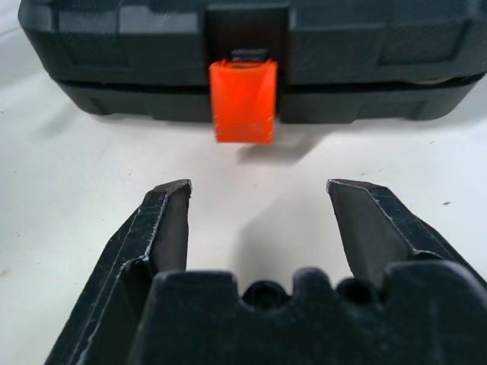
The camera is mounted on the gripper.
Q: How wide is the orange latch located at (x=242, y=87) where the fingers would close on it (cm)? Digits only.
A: 2.6
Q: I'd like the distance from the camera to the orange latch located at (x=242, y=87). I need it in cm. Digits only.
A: 12.0
